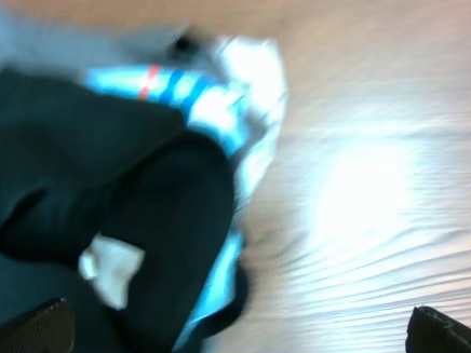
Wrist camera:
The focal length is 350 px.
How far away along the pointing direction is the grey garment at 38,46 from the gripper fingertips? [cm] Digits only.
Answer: 26.0
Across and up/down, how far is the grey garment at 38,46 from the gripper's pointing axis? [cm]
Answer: 17.9 left, 5.5 up
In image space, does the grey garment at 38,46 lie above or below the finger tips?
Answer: above
